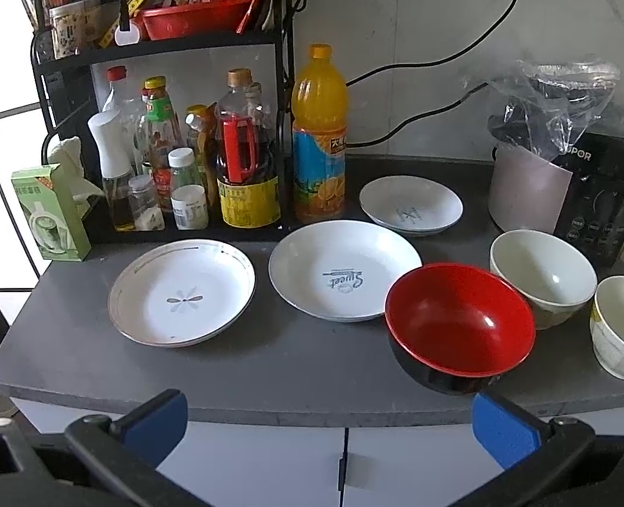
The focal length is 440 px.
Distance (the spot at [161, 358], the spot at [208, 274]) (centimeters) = 15
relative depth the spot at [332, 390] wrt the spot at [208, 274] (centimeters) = -14
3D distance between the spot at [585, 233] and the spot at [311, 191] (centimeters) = 42
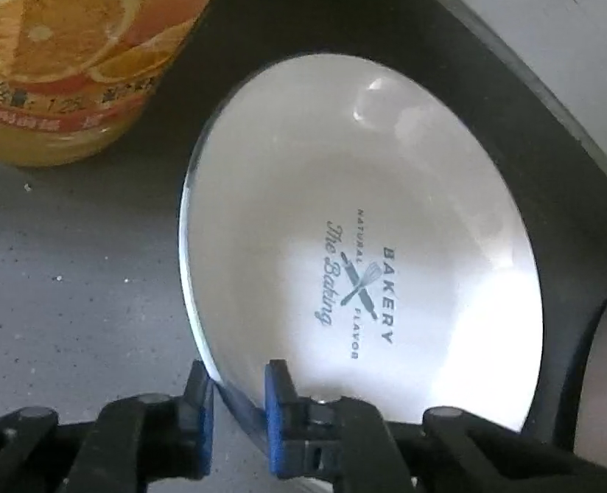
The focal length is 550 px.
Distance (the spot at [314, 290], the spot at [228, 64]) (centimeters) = 10
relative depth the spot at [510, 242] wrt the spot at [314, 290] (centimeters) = 4
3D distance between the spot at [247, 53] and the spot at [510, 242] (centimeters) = 14
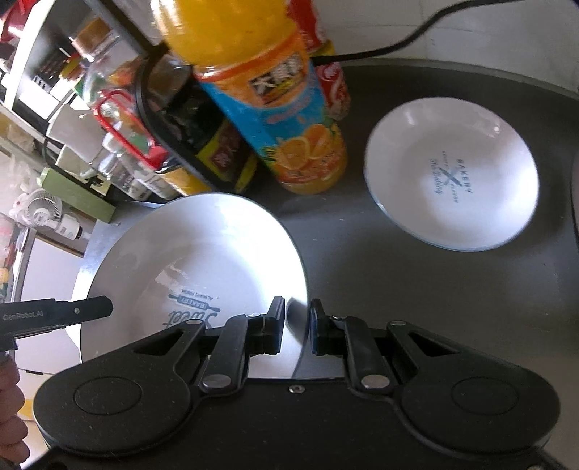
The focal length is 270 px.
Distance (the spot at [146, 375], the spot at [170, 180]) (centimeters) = 23
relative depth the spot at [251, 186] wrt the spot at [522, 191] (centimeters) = 14
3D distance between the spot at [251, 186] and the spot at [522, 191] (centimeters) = 30
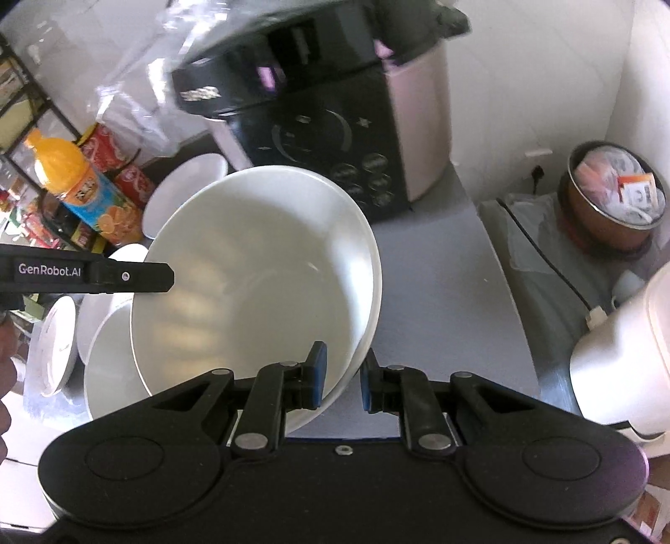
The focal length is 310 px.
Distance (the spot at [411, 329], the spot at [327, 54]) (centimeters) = 24
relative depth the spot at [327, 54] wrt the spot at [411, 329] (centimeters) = -12
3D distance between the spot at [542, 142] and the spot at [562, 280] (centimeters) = 35
